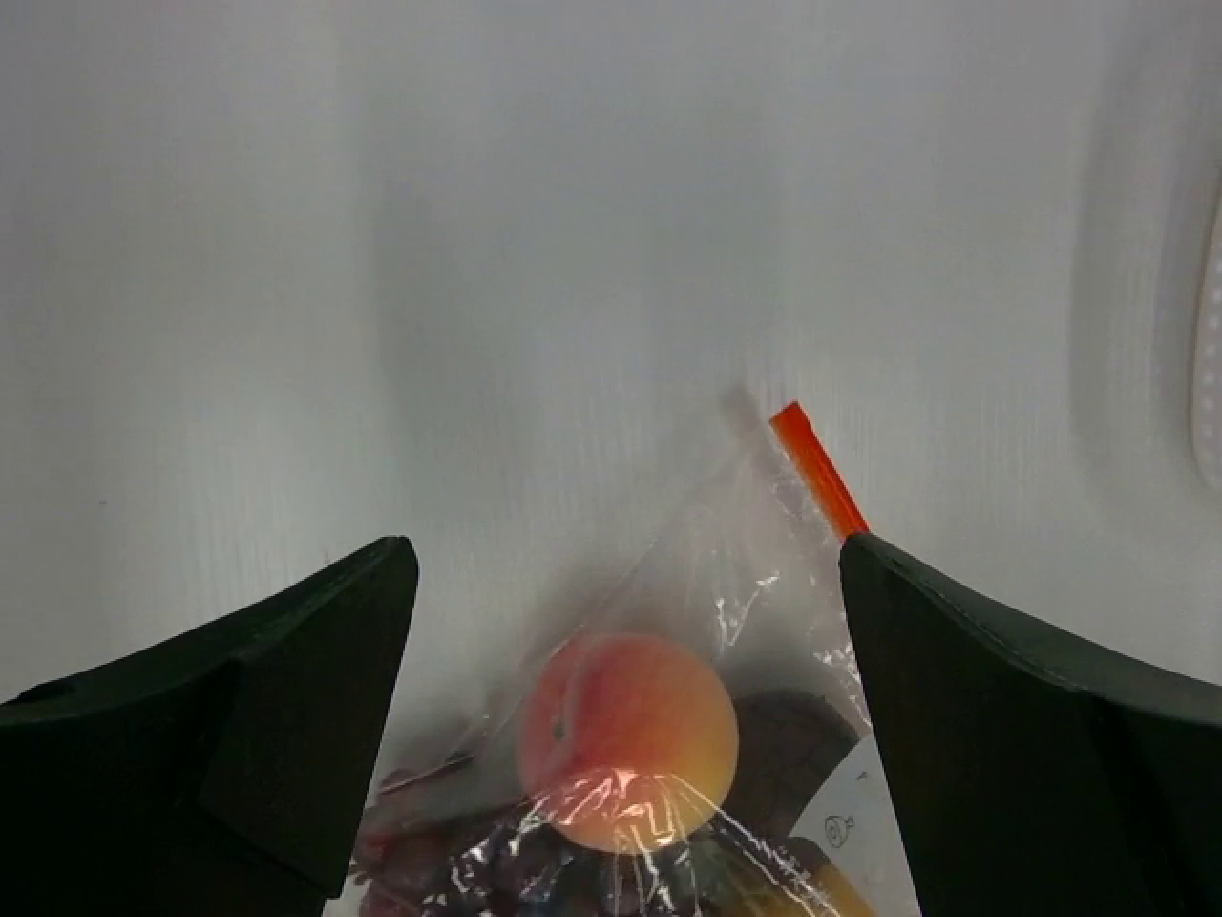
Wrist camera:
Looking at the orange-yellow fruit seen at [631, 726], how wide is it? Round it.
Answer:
Around 0.08 meters across.
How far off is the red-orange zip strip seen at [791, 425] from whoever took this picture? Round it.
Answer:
Looks like 0.30 meters.
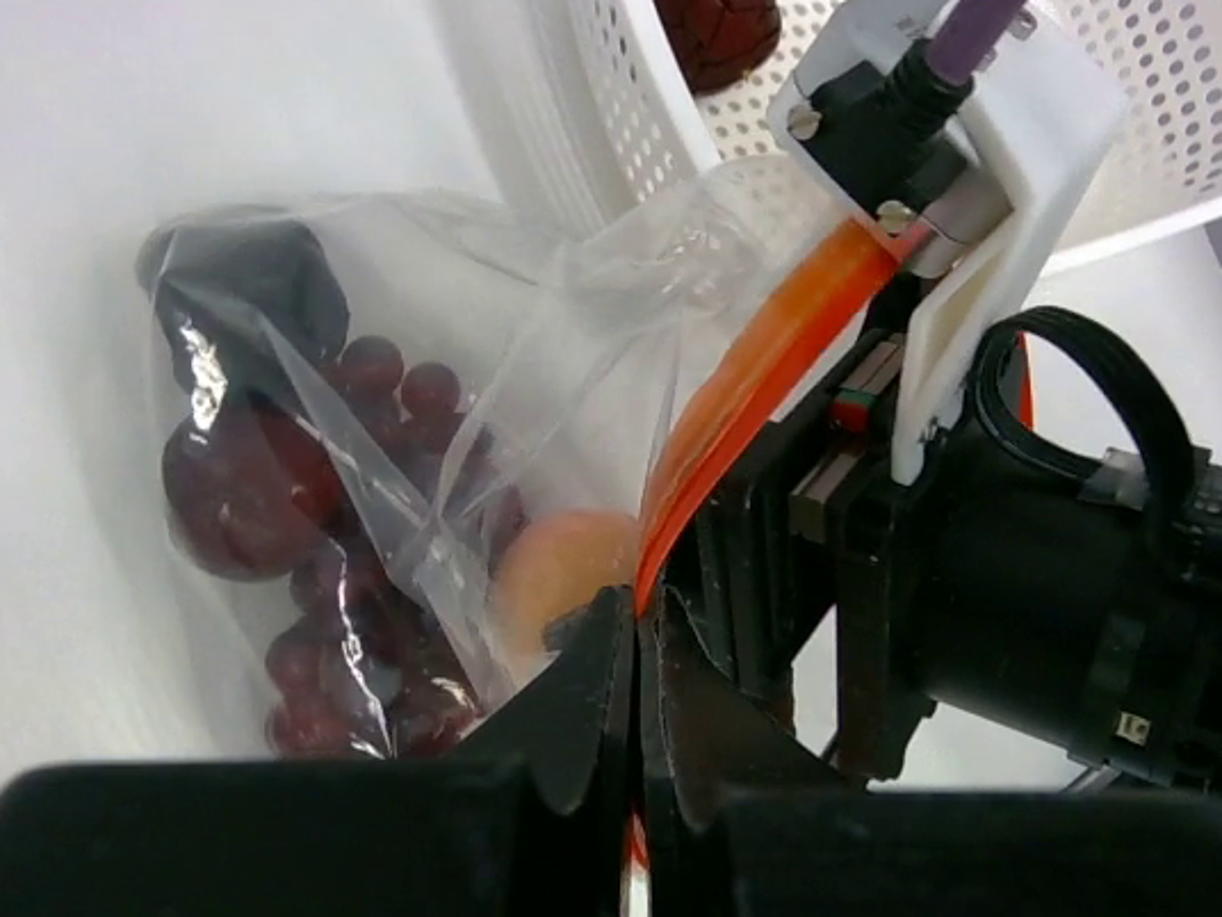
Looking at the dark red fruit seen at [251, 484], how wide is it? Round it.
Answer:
Around 0.05 meters across.
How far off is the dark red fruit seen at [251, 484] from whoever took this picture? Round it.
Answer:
Looks like 0.27 meters.
